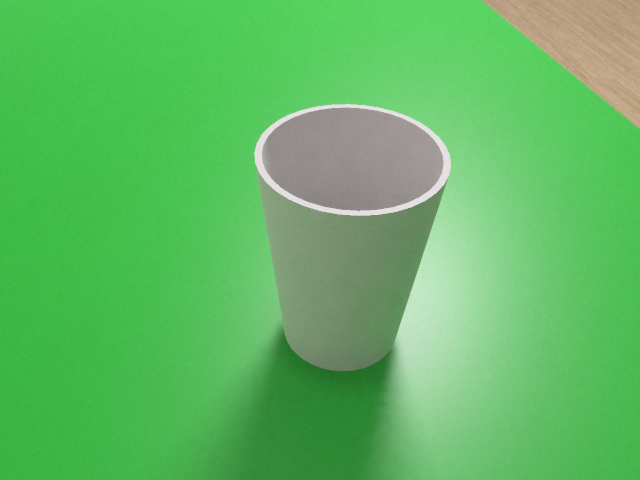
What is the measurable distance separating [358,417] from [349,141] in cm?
12.8

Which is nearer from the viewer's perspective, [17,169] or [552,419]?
[552,419]

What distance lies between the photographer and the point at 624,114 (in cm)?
231.9

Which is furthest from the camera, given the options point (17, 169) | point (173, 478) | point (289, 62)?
point (289, 62)

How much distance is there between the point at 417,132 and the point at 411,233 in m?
0.056

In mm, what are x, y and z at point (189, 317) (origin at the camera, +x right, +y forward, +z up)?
(-67, 382, -40)

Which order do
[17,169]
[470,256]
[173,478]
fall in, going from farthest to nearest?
[17,169] > [470,256] > [173,478]

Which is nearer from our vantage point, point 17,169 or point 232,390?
point 232,390

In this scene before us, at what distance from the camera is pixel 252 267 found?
41.2 cm

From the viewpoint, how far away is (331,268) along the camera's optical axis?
30.4cm

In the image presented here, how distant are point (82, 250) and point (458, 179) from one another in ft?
0.778

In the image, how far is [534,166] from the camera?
1.626ft

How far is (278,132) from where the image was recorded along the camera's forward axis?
1.073ft

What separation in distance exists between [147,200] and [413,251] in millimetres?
206

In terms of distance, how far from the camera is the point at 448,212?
0.455 meters

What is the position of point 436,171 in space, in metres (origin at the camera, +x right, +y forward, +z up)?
(0.050, 0.319, 0.030)

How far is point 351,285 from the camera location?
310 mm

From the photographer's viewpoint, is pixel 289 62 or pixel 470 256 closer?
pixel 470 256

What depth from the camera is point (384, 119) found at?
33.9 centimetres

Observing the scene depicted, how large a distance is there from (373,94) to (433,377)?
271 mm

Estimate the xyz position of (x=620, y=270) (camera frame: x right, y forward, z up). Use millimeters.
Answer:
(170, 420, -17)

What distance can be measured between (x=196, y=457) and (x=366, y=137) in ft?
0.534

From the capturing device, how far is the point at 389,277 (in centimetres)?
31.3
